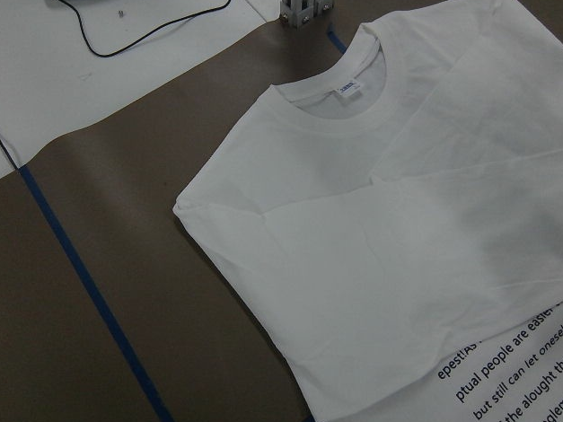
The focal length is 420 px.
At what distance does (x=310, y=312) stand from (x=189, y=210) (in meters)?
0.166

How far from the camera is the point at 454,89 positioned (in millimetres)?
507

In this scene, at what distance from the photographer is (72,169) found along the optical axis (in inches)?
18.50

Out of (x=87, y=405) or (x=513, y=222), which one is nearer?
(x=87, y=405)

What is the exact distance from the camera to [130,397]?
38.5cm

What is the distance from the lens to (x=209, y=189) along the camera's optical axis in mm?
460

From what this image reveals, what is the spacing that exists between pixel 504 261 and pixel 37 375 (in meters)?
0.471

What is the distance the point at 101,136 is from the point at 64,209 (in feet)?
0.315

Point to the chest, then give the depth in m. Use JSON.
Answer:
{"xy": [353, 229], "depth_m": 0.442}

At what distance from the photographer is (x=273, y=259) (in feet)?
1.416

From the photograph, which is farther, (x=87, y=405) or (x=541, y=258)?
(x=541, y=258)

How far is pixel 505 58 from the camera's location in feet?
1.717

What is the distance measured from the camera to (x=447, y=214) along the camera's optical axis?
0.446 m

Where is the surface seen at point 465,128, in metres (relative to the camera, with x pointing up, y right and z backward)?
(0.096, 0.214, -0.487)

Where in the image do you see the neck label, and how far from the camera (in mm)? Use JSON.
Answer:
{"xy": [348, 88], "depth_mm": 509}

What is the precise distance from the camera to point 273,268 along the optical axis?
0.428 meters

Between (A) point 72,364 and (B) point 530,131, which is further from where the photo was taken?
(B) point 530,131

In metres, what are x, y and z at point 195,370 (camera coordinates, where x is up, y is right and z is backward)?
(-0.150, -0.081, -0.393)

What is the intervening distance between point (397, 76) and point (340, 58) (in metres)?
0.073
